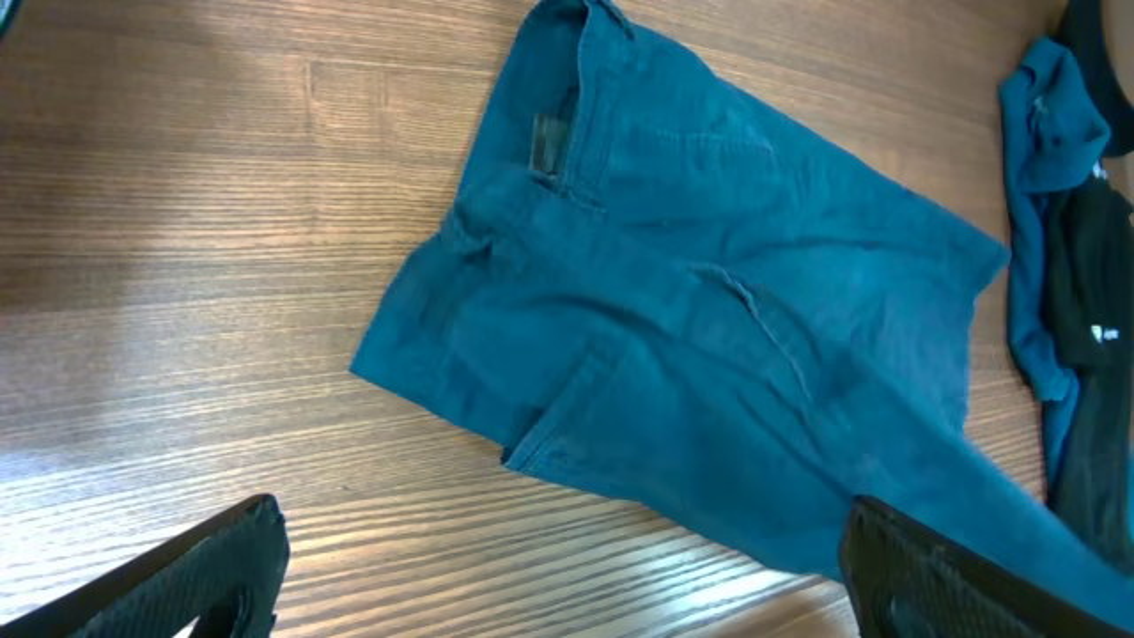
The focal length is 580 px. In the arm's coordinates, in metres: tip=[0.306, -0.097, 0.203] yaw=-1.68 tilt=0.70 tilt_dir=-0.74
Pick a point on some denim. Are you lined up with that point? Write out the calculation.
Denim: pixel (675, 311)
Spot straight below the gripper: (372, 421)
Offset right in the image ≈ 0.176 m
Offset up in the image ≈ 0.065 m
Image right, in the arm's axes = (cos(yaw), sin(yaw)) = (cos(-1.68), sin(-1.68)) = (-0.109, -0.994)
Image up, in the arm's axes = (-sin(yaw), cos(yaw)) = (0.994, -0.109)
Move = offset right × image right + offset up × image up = 0.176 × (-0.109, -0.994) + 0.065 × (0.994, -0.109) = (0.045, -0.182) m
Goal = tip + move = (0.306, -0.097) + (0.045, -0.182) = (0.351, -0.279) m
Length of the move = √(0.045² + (-0.182)²) = 0.187 m
Lined up (within 0.02 m)? 0.187 ≥ 0.02, so no
